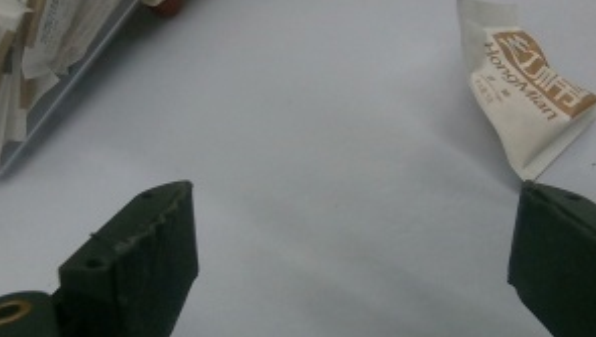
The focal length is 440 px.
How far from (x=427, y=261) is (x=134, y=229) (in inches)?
3.54

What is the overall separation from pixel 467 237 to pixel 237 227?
0.242ft

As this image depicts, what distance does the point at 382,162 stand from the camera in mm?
153

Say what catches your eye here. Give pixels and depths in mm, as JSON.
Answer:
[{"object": "sachet", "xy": [526, 99], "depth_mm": 144}]

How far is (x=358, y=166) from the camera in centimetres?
15.4

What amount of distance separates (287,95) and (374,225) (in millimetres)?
66

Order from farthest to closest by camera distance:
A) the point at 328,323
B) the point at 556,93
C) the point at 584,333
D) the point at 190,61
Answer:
the point at 190,61, the point at 556,93, the point at 328,323, the point at 584,333

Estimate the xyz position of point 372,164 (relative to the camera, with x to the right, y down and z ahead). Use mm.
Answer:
(26, -1, 153)

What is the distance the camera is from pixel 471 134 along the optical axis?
0.155 m

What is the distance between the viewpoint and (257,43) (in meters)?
0.197

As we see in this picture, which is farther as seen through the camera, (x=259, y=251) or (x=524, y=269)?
(x=259, y=251)

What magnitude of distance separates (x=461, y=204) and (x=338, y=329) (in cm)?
5.6

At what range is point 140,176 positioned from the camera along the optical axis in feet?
0.537

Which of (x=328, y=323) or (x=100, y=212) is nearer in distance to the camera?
(x=328, y=323)

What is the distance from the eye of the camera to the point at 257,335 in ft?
0.413

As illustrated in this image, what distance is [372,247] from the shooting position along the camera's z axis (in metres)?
0.136

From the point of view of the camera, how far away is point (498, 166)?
0.147 metres

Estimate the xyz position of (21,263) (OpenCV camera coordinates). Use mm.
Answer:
(-93, 32, 149)
